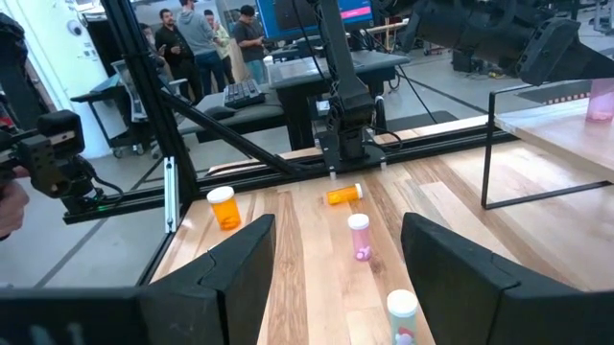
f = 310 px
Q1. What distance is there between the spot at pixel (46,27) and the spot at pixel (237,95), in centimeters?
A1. 357.3

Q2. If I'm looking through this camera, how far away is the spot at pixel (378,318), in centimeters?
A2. 33.6

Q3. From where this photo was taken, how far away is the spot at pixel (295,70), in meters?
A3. 1.105

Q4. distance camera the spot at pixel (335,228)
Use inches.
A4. 19.6

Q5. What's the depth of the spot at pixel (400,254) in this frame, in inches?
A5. 16.5

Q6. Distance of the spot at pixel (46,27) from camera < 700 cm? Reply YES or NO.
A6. YES

